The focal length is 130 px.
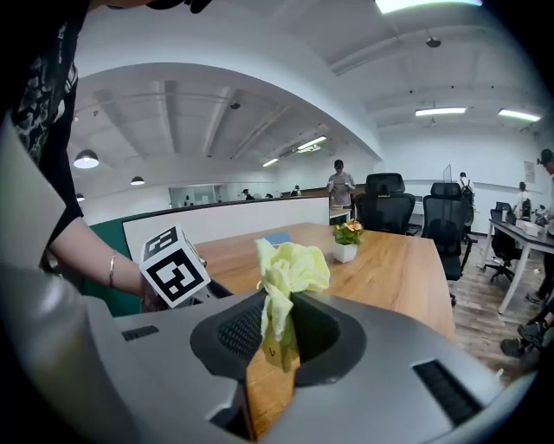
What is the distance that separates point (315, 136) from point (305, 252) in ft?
16.994

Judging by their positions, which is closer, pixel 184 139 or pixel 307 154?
pixel 184 139

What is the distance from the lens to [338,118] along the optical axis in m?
1.643

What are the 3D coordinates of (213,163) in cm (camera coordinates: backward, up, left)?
(-508.2, 273.5, 293.4)

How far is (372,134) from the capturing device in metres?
2.691

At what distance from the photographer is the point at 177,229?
15.8 centimetres

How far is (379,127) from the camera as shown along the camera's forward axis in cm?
303.5

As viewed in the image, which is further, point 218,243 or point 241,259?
point 218,243

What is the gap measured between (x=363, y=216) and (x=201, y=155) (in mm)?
6261

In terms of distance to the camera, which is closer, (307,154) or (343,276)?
(343,276)

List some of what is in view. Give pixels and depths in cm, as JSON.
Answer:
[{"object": "crumpled pale yellow cloth", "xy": [290, 270], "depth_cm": 10.8}]

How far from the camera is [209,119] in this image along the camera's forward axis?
3.078 metres

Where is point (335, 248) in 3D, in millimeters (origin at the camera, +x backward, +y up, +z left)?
(-435, -79, -193)

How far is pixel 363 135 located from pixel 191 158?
6.079 metres

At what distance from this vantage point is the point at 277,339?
0.286 ft

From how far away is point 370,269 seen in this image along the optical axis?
35.6 cm

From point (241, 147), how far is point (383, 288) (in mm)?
5977

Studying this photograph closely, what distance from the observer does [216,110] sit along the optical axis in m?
2.688
